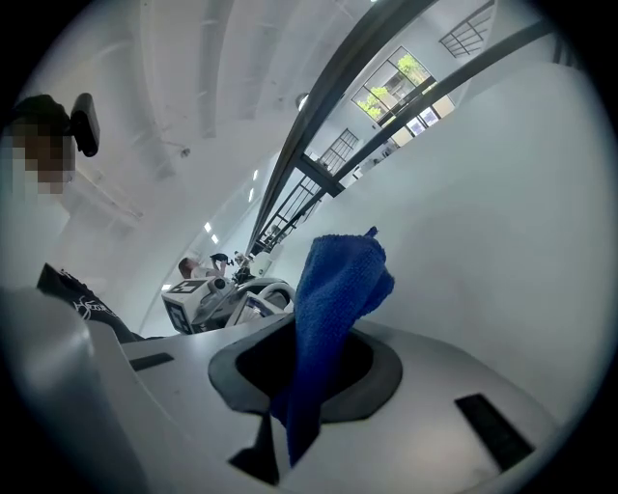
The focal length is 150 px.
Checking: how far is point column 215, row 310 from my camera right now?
About 177 millimeters.
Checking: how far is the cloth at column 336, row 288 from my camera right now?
About 79 millimeters.
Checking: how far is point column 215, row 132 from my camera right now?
About 2740 millimeters.
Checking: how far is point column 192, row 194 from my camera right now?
About 2853 millimeters.
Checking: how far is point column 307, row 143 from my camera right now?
About 482 millimeters.
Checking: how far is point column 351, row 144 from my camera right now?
About 5292 millimeters.
